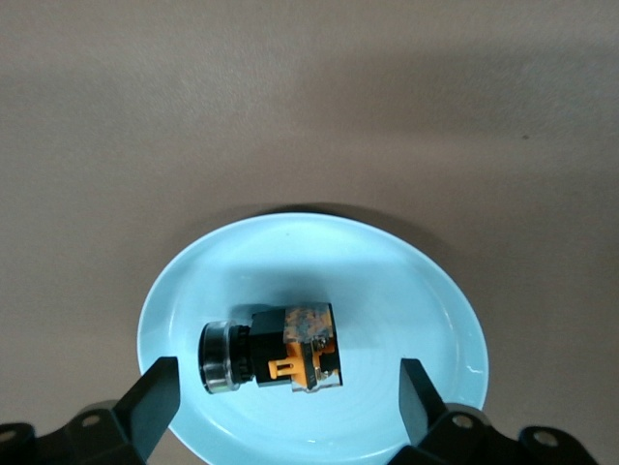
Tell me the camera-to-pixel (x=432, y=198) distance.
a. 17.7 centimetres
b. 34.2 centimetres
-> a
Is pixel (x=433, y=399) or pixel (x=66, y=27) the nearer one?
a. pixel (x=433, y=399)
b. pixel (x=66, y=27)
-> a
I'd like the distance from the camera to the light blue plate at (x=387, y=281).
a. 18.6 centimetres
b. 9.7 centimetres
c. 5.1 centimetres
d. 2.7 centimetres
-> a
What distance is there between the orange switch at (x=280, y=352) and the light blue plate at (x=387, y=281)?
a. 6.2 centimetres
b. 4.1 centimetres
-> a
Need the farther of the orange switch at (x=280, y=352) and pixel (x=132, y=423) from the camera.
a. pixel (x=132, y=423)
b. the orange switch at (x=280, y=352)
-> b
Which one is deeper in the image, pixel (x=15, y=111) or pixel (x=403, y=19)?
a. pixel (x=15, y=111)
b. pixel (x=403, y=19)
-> a
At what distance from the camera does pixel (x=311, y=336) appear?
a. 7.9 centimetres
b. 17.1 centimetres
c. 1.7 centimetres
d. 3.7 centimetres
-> b
